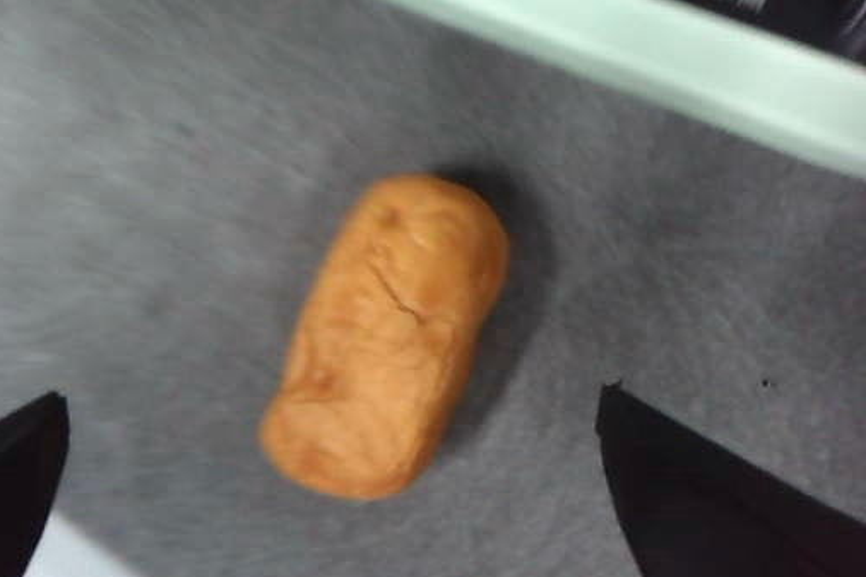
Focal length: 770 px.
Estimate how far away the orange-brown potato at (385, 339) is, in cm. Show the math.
True span: about 8.9 cm
Endpoints: (328, 494), (445, 182)
Apparent span = sqrt((445 - 328)^2 + (494 - 182)^2) = 333 px
Distance from the camera = focal length * true span / apparent span = 770 * 8.9 / 333 = 20.6 cm
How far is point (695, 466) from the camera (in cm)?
9.4
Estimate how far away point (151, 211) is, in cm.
27.9
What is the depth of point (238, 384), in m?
0.26
